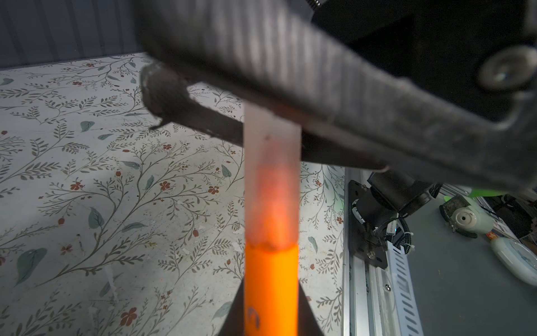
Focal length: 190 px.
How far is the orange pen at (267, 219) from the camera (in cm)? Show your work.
True size ≈ 1.4 cm
Opposite edges: (245, 219), (298, 219)
Apparent size = 298 − 245 = 53 px
Distance = focal length × true size ÷ apparent size = 190 × 1.4 ÷ 53 = 5.0 cm
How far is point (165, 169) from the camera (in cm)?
32.5
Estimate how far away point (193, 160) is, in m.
0.359
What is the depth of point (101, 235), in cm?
22.8
